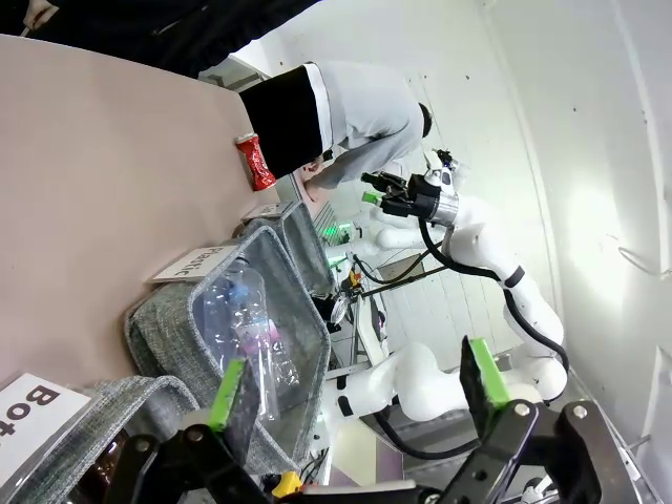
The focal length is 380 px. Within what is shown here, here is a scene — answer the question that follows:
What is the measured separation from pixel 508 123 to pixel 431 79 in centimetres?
79.0

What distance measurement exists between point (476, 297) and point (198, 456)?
3744mm

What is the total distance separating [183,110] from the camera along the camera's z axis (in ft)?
1.896

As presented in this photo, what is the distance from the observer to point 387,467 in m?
1.138

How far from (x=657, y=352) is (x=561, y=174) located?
166.0 cm

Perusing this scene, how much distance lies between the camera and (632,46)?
1439 millimetres

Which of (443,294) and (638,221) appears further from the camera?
(443,294)

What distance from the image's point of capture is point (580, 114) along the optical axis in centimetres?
221.5

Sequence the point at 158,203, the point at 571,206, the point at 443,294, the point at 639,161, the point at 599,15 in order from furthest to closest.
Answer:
1. the point at 443,294
2. the point at 571,206
3. the point at 639,161
4. the point at 599,15
5. the point at 158,203

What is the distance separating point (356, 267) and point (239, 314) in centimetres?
181.1

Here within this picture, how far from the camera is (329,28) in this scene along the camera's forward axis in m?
2.865

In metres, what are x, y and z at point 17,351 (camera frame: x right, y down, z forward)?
(-0.228, 0.067, 0.197)

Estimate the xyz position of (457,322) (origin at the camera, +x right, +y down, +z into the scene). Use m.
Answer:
(1.206, 0.648, 3.633)

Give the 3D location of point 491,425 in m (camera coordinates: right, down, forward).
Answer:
(0.045, 0.048, 0.096)

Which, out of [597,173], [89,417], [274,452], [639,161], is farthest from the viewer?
[597,173]

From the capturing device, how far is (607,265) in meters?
2.512

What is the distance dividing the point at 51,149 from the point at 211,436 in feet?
1.094

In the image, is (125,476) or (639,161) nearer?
(125,476)

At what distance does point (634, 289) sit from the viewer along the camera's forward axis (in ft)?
7.314

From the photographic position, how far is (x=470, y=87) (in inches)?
116.00

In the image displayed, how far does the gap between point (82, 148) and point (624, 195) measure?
112.94 inches

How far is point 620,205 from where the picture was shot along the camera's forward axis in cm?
215.3
